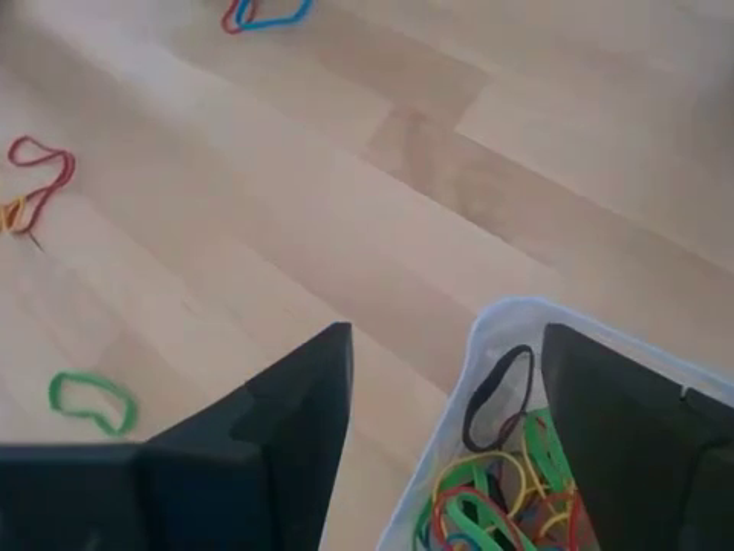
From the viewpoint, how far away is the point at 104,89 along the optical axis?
1.418ft

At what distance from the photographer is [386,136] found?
0.332 m

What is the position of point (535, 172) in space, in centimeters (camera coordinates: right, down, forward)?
(10.3, -6.3, 29.2)

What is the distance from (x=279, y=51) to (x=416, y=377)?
27.0cm

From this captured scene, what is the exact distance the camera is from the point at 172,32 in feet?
1.399

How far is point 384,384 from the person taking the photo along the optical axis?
0.939ft

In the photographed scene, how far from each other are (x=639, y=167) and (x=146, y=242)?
33.6 centimetres

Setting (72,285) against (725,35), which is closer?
(725,35)

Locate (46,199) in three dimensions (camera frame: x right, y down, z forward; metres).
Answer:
(-0.260, -0.062, 0.416)

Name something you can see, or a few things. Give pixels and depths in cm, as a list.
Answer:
- bin (520, 331): 26.9 cm

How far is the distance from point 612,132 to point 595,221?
0.058m

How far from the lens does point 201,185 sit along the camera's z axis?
14.58 inches

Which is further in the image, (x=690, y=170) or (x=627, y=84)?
(x=627, y=84)

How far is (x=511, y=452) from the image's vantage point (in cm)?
25.0

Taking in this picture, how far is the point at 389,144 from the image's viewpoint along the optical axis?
33.0cm

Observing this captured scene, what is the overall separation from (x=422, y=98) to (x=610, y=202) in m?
0.141

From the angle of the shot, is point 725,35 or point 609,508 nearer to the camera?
point 609,508

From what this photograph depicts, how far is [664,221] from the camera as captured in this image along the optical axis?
261mm
